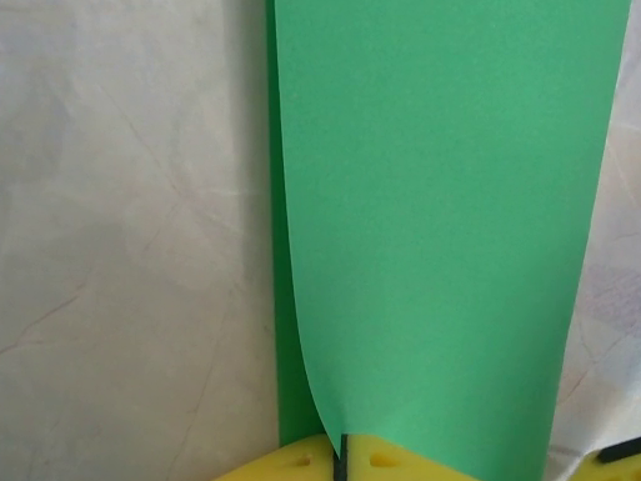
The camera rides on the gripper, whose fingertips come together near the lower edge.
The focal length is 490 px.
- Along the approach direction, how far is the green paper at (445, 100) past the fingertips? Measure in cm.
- 2.2 centimeters.
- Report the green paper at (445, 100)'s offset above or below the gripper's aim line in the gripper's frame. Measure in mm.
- Up by 62 millimeters.
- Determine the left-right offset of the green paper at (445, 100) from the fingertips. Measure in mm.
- Right by 18 millimeters.
